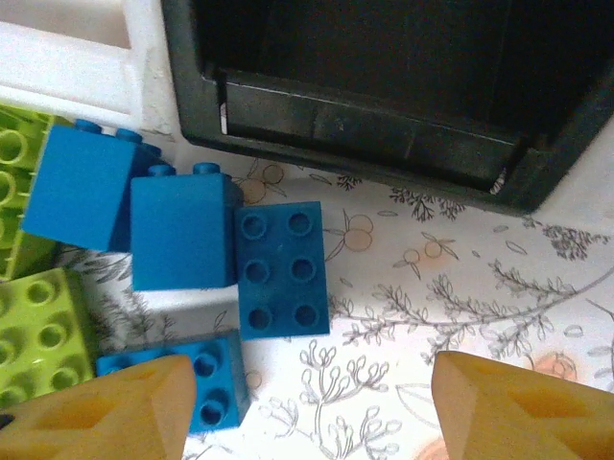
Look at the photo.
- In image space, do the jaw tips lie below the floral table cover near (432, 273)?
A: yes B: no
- A: yes
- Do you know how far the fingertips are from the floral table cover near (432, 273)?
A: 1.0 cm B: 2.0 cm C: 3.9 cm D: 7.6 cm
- D: 7.6 cm
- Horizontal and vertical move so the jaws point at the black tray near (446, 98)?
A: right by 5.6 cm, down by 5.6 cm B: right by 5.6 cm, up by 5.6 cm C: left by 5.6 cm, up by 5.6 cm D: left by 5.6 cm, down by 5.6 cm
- B: right by 5.6 cm, up by 5.6 cm
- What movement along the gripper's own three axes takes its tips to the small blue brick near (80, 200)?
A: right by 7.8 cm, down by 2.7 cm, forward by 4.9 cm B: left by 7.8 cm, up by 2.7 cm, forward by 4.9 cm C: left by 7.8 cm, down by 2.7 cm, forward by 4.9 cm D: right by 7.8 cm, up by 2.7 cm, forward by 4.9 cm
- B: left by 7.8 cm, up by 2.7 cm, forward by 4.9 cm
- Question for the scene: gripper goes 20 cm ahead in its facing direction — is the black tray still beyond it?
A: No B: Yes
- A: No
